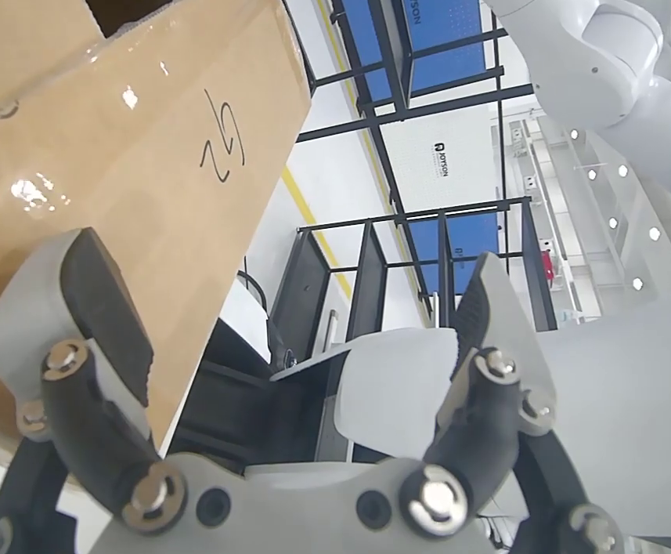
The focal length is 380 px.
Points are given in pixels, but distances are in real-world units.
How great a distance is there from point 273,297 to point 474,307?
1676mm

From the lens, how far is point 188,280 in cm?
15.8

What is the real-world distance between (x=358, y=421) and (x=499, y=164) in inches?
135.46

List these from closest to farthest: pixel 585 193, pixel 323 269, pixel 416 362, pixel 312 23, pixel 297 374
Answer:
pixel 416 362
pixel 297 374
pixel 323 269
pixel 312 23
pixel 585 193

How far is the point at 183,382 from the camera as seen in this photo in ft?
0.511

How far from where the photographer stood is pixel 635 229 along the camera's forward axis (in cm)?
396.3

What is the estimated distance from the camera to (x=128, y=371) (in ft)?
0.276

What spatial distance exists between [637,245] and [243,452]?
15.064 ft

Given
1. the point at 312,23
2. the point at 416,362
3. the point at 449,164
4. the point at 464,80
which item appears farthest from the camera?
the point at 449,164

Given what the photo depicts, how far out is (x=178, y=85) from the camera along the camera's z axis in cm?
15.3

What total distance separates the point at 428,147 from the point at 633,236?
2.417 metres

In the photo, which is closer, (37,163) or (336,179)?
(37,163)

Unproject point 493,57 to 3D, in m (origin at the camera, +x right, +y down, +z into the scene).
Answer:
(1.252, -1.718, 2.889)

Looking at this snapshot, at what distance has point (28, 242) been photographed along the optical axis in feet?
0.307

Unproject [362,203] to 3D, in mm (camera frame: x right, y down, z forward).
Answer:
(216, -599, 3065)

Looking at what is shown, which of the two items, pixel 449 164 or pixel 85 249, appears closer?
pixel 85 249

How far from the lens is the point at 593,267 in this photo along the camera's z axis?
414.0cm

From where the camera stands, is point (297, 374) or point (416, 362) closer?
point (416, 362)

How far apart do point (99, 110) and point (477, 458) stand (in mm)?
145

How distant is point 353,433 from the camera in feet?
1.732

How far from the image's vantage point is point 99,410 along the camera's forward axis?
2.62 inches

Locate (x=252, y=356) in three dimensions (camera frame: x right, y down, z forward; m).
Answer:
(-0.203, 0.195, 0.920)

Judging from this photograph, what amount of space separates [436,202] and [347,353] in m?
3.418
